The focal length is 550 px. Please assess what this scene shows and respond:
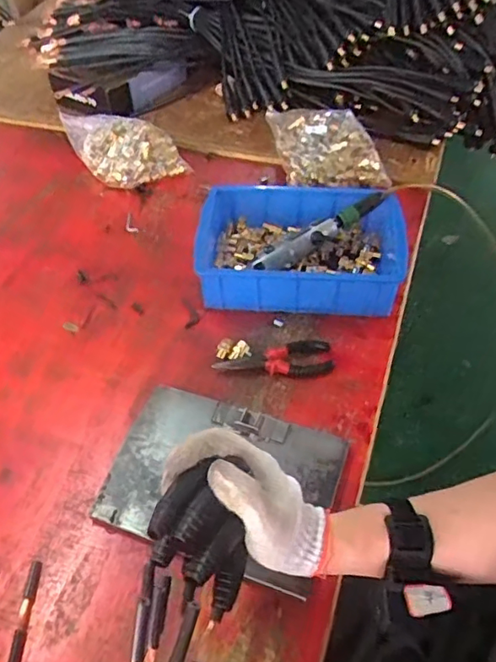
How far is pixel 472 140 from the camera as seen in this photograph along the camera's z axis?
1196 millimetres

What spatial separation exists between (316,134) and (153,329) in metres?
0.51

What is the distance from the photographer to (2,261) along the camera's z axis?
0.89 m

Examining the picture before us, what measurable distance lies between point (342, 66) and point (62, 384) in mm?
861

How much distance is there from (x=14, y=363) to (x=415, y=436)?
109.8cm

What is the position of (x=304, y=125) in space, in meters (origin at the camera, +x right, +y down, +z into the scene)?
(0.105, -0.386, 1.062)

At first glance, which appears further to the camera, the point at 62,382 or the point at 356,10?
the point at 356,10

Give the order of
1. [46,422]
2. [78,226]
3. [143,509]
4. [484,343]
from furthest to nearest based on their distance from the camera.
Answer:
1. [484,343]
2. [78,226]
3. [46,422]
4. [143,509]

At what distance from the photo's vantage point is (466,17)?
1095mm

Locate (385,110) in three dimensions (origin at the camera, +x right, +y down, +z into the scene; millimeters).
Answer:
(264, -422, 1087)

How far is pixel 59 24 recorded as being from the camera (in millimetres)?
1482

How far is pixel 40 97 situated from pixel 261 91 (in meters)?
0.49

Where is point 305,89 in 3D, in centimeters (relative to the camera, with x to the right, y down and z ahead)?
(11.7, -49.4, 115.7)

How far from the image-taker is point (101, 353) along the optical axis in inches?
30.59

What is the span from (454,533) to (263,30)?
1097 mm

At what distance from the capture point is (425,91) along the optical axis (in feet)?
3.52

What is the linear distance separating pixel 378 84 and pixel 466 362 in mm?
919

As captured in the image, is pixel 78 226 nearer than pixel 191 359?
No

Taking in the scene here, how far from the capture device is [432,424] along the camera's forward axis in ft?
5.04

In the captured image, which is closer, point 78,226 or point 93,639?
point 93,639

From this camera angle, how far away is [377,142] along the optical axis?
1059 millimetres

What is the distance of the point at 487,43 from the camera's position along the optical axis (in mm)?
1055

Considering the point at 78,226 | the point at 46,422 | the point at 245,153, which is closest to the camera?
the point at 46,422
